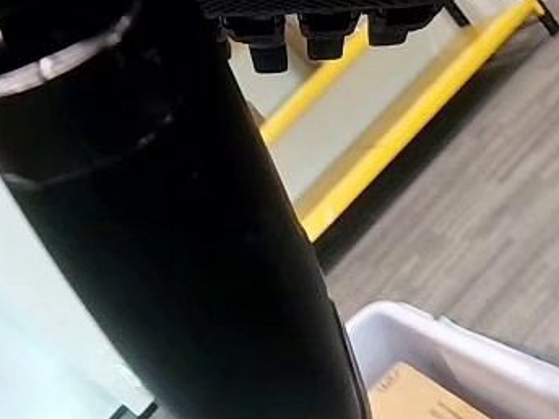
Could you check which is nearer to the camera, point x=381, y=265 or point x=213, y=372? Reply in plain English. That's point x=213, y=372.
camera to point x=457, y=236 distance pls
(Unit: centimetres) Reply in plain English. Looks like 137.2 centimeters.
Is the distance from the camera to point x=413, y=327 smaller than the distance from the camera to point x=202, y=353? No.
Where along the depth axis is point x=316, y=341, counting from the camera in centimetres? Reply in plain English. I'd say 6.9 centimeters.
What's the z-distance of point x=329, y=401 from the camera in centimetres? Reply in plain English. The camera is 7.5 centimeters from point x=329, y=401.
